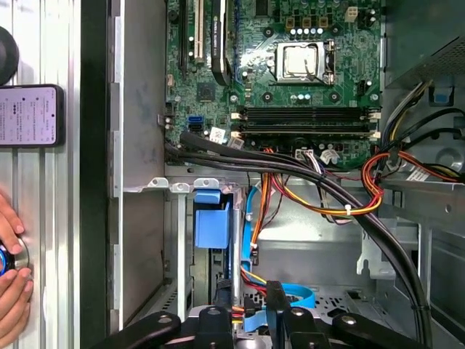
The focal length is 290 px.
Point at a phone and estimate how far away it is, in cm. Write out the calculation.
Location: (29, 115)
Edges: (32, 84), (32, 147)
Apparent size = 147 - 84 = 63 px
Actual size: about 8.0 cm
Depth = focal length * actual size / apparent size = 290 * 8.0 / 63 = 36.8 cm
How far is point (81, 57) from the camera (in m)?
0.187
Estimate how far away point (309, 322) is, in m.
0.103
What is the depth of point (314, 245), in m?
0.346
